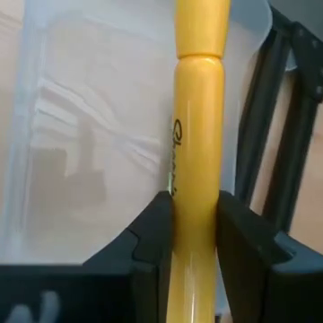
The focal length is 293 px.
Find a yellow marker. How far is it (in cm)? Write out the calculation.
Pixel: (196, 135)
Endpoints: (173, 160), (220, 162)
Size in the image = sqrt((220 - 173)**2 + (162 - 160)**2) = 47 px
Physical size ~ 1.5 cm
Depth = focal length * physical size / size in the image = 293 * 1.5 / 47 = 9.4 cm
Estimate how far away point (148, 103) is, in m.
0.234
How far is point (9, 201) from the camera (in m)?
0.189
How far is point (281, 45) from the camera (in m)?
0.272
